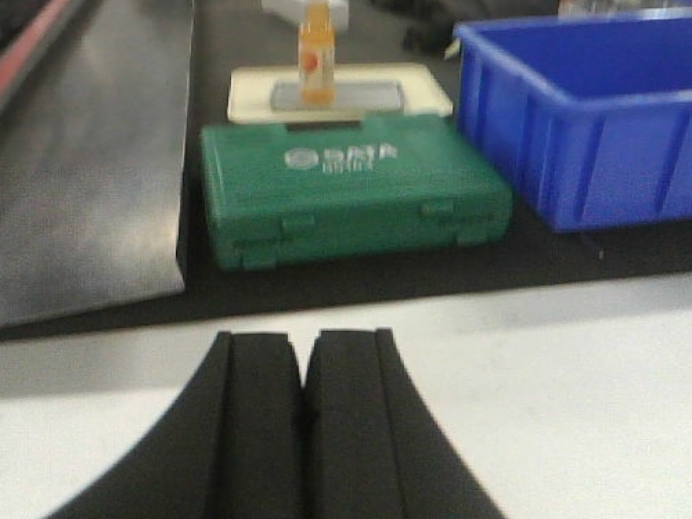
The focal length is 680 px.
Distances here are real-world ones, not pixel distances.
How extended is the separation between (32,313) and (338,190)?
1.104ft

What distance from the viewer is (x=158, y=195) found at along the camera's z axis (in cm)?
81.5

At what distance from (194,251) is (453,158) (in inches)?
12.88

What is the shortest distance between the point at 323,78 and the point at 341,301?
0.523m

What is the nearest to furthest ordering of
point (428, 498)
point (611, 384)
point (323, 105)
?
point (428, 498)
point (611, 384)
point (323, 105)

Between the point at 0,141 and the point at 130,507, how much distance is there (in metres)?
1.063

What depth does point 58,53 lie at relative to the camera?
1.378m

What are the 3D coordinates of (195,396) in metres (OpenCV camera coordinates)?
(-0.021, 0.019, 0.098)

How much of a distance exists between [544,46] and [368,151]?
375mm

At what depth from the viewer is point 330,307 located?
2.491ft

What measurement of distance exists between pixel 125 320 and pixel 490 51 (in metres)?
0.559

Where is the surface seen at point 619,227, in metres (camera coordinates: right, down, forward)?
(0.326, -0.040, 0.845)

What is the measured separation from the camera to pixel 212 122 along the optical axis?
110.8 centimetres

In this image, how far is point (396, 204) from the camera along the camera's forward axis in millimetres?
749

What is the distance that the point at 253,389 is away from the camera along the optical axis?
10.2cm

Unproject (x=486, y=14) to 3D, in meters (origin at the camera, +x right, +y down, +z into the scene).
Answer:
(0.291, -0.508, 1.407)

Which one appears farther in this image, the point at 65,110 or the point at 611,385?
the point at 65,110

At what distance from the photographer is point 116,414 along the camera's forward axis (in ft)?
2.061

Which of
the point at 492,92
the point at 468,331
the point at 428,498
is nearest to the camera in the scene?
the point at 428,498

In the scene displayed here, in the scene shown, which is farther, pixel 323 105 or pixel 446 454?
pixel 323 105

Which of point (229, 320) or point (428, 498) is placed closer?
point (428, 498)

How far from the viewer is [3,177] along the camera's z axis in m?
0.893

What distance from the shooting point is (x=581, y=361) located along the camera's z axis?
70.2cm
